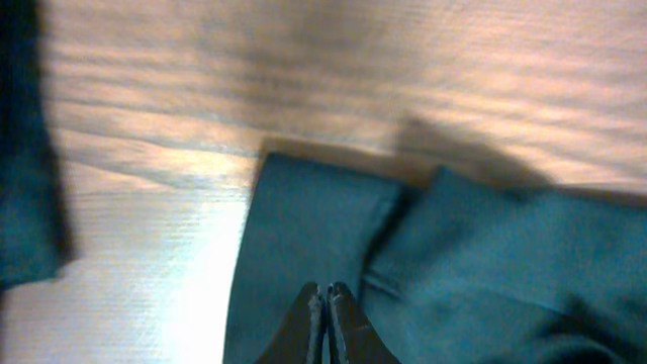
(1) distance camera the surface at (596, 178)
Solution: It's roughly 0.192 m from the lens.
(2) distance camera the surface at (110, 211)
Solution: It's roughly 0.164 m from the lens.
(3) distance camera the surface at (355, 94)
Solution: It's roughly 0.172 m from the lens.
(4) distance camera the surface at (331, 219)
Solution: It's roughly 0.168 m from the lens.
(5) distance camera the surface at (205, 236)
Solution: It's roughly 0.171 m from the lens.
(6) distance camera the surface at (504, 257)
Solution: It's roughly 0.162 m from the lens.
